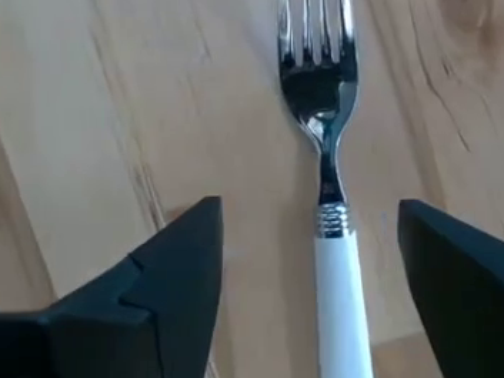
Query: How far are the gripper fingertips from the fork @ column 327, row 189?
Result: About 3.4 centimeters from the fork @ column 327, row 189.
